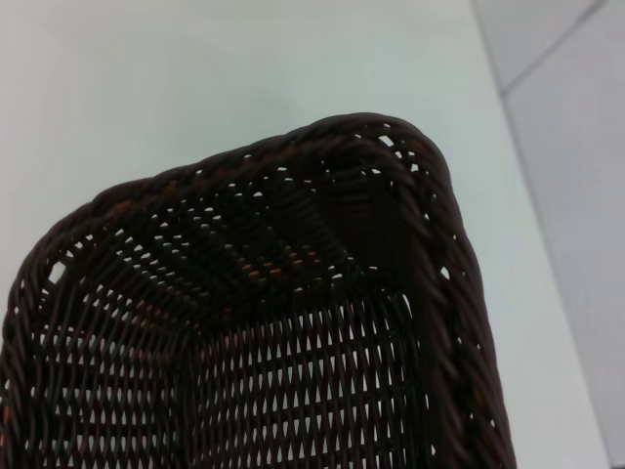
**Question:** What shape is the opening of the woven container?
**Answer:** Rectangular with rounded corners

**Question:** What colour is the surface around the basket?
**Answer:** White

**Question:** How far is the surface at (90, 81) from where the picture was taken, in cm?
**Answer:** 40.8 cm

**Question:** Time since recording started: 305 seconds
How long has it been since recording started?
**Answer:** It has been 305 seconds since recording started.

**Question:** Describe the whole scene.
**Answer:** A dark brown woven basket sits on a plain white surface, with its open top facing the camera. It looks empty, and the pale surface shows through gaps in its weave. A light grey area with a thin dark line is blurred in the upper right.

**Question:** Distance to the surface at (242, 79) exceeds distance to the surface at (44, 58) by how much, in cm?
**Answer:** 6.5 cm

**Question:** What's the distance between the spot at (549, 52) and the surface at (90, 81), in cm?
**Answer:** 43.8 cm

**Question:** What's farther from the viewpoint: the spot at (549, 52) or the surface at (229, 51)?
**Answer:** the spot at (549, 52)

